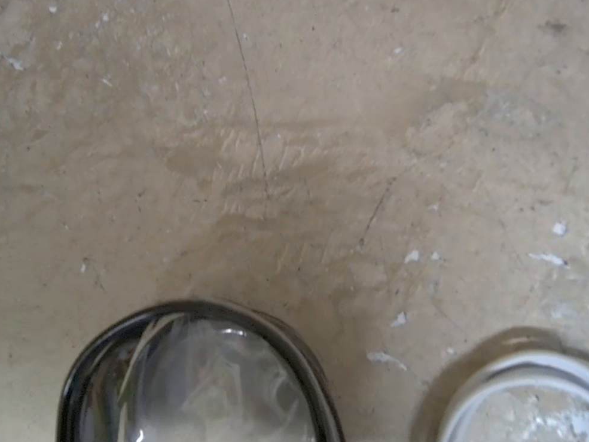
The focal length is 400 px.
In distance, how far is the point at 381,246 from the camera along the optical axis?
0.432 feet

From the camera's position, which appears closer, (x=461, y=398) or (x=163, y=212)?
(x=461, y=398)

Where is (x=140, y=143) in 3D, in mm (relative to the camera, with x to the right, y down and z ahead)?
(-54, -25, 145)

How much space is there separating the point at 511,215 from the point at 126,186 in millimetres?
130

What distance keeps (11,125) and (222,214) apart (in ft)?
0.277

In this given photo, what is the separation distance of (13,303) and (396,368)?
137 mm

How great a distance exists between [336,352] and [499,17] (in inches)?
4.53

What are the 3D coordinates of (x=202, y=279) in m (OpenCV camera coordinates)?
(-0.031, 0.019, 0.138)

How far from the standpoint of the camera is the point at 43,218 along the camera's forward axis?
147mm

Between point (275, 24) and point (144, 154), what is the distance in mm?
61

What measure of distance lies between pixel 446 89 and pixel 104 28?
12.0 centimetres

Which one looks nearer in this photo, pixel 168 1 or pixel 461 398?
pixel 461 398

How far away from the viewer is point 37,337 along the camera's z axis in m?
0.144

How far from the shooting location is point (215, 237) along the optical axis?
0.139m

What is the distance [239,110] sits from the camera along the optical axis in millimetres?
141

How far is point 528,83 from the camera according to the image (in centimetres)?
13.0

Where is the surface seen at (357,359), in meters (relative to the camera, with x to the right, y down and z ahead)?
(0.021, 0.043, 0.130)

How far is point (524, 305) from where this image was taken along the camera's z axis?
12.5cm

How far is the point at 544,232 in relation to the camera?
126mm

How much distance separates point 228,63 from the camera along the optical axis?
0.143 meters
